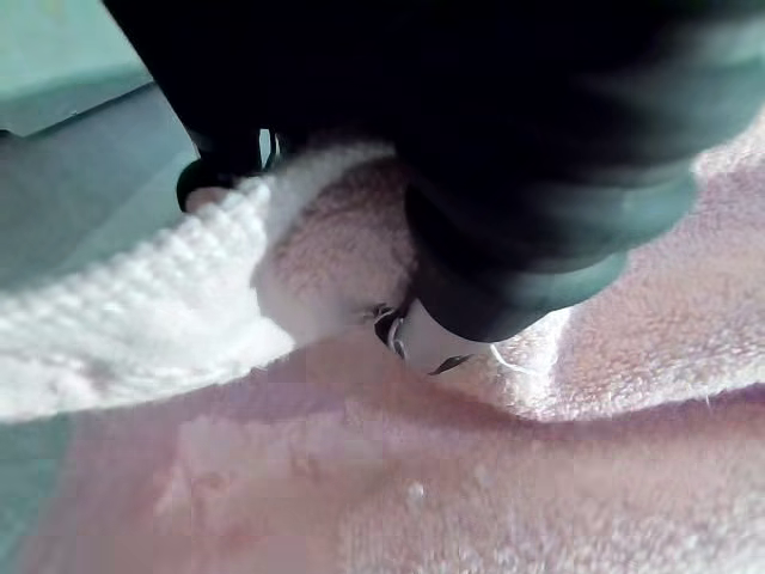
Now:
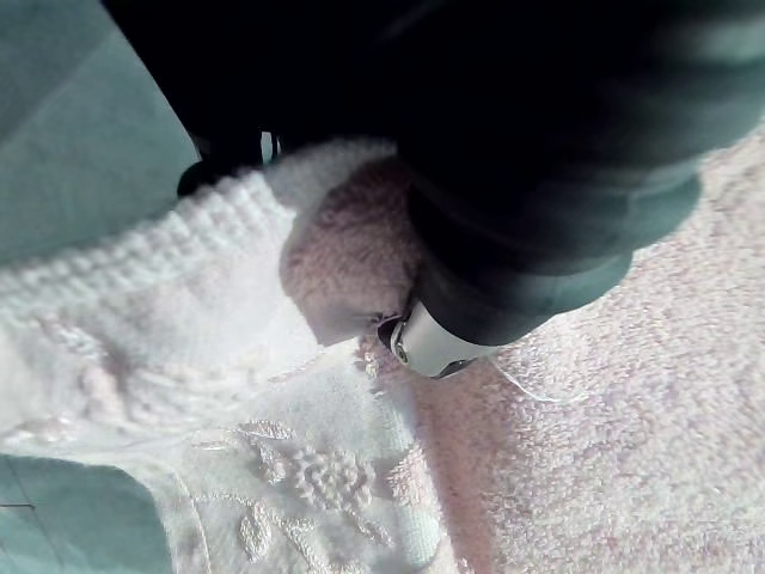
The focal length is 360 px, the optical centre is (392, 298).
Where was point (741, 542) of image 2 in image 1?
out of view
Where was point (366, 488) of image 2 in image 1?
out of view
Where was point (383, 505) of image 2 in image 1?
out of view
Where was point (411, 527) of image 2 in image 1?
out of view
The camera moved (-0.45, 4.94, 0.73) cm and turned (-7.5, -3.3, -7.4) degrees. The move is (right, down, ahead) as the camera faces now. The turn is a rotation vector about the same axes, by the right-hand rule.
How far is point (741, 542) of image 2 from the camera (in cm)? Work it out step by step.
In image 1: out of view, so can't triangulate
Depth ≈ 11.4 cm
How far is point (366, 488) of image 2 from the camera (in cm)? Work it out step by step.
In image 1: out of view, so can't triangulate
Depth ≈ 13.8 cm
